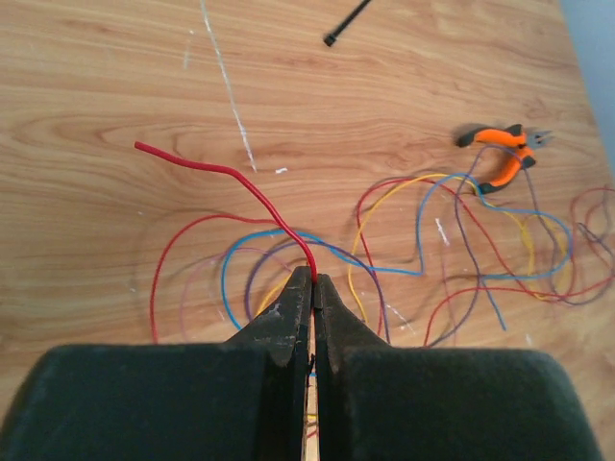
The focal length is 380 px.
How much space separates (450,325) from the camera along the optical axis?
30.9 centimetres

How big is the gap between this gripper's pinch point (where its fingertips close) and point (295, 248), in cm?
10.6

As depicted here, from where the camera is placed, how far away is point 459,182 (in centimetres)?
35.4

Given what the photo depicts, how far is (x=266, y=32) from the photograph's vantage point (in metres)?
0.280

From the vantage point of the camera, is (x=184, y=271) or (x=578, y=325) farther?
(x=578, y=325)

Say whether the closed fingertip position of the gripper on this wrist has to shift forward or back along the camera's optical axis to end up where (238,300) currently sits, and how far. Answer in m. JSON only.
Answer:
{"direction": "forward", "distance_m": 0.078}

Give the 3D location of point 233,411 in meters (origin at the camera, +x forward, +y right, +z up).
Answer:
(0.032, -0.007, -0.015)

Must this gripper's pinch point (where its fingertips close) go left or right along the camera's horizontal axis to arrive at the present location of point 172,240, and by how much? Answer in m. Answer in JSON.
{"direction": "left", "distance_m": 0.080}

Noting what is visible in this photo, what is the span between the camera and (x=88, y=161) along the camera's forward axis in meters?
0.203

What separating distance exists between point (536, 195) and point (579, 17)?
0.410 metres

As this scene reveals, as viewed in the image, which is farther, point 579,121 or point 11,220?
point 579,121

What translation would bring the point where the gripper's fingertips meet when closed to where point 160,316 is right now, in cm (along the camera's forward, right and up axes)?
(5.5, -8.3, -2.7)

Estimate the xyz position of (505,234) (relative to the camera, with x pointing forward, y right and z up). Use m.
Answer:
(0.374, 0.193, -0.001)

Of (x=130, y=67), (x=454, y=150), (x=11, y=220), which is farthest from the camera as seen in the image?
(x=454, y=150)

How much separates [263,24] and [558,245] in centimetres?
38.2

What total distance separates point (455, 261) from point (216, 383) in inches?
12.76

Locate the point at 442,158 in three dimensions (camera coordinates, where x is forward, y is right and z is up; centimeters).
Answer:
(35.0, 12.1, 7.0)

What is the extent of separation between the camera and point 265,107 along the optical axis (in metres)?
0.266

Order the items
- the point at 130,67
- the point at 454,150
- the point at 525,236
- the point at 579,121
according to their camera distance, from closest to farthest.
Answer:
the point at 130,67, the point at 454,150, the point at 525,236, the point at 579,121

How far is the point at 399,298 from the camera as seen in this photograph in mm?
289

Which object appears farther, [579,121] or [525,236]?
[579,121]

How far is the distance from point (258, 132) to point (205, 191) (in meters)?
0.060

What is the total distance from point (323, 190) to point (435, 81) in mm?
191

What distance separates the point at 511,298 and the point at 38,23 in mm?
413

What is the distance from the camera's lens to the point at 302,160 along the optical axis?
272mm

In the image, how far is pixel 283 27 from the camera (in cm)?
28.9

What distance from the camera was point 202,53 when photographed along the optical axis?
25.0 centimetres
